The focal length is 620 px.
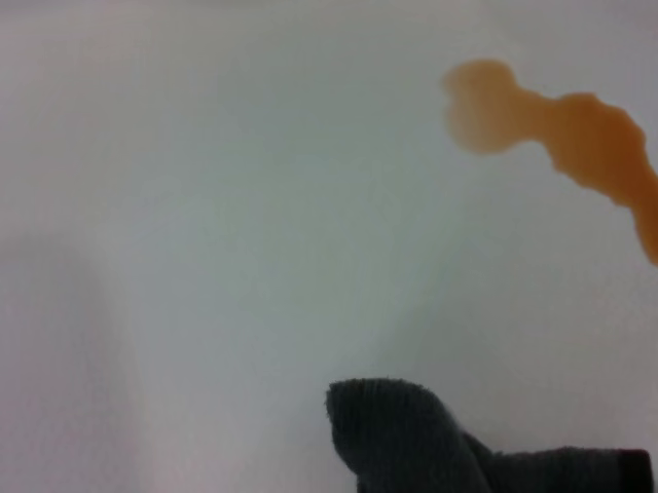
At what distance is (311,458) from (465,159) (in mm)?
128

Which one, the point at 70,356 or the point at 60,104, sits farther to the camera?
the point at 60,104

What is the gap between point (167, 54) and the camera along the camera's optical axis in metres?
0.28

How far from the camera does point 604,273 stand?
22.8cm

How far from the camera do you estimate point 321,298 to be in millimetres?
230

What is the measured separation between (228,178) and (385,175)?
63mm

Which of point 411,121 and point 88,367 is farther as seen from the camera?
point 411,121

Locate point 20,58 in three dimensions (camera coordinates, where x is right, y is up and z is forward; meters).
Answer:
(-0.140, 0.085, 0.280)

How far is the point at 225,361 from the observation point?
222 millimetres

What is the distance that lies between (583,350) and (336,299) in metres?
0.09

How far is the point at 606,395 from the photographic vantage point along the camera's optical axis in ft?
0.69

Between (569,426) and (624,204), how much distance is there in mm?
88

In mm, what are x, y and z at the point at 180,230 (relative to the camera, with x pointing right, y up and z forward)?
(-61, 7, 243)

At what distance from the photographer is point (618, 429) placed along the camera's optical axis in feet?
0.68

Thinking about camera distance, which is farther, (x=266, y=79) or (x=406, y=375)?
(x=266, y=79)

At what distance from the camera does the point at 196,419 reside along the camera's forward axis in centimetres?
21.5

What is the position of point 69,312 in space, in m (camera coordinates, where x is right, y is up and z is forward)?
(-0.099, -0.024, 0.232)

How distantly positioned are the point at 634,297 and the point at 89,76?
238 mm

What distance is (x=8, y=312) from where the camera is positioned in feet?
0.77

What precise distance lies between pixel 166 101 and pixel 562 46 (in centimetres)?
17.1

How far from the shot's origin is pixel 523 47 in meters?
0.27
